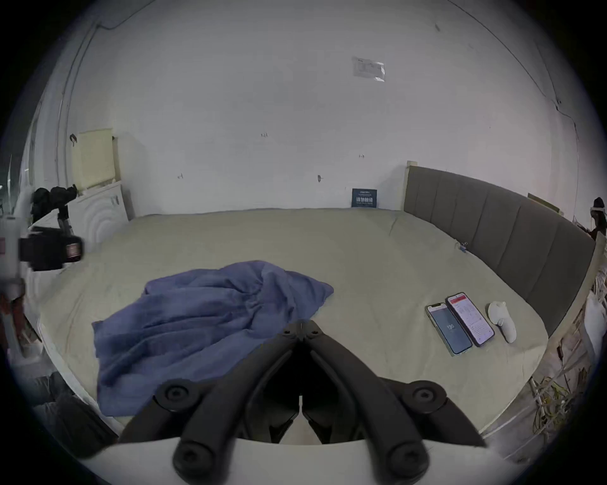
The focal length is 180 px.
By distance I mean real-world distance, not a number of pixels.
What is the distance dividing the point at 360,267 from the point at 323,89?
1.063 meters

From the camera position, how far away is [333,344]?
0.079 metres

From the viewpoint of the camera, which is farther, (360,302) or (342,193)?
(342,193)

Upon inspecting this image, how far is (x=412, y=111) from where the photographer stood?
86.8 centimetres

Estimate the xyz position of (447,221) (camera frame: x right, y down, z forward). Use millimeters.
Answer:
(657, -96, 645)

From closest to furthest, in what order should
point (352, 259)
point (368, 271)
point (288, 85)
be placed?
point (368, 271)
point (352, 259)
point (288, 85)

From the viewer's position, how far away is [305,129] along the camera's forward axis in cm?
95.0

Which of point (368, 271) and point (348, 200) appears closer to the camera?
point (368, 271)

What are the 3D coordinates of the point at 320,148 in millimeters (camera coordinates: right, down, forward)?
(102, -580, 1005)

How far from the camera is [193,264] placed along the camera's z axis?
1.680 feet

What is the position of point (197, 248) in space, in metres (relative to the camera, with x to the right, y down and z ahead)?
(-0.403, 0.022, 0.607)

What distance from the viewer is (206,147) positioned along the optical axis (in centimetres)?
95.8

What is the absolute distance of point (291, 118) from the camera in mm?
915

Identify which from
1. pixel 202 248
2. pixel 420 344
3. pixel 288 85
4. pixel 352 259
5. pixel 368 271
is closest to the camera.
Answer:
pixel 420 344

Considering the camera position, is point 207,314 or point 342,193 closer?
point 207,314

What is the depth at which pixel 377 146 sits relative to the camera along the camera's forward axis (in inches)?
39.20

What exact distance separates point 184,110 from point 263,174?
2.498ft

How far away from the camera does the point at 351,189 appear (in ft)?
3.682

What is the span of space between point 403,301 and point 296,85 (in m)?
1.215

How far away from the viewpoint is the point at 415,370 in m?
0.224

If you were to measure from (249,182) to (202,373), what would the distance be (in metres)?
1.077

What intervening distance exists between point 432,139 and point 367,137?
53.4 centimetres

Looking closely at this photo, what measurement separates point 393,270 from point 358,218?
460 mm
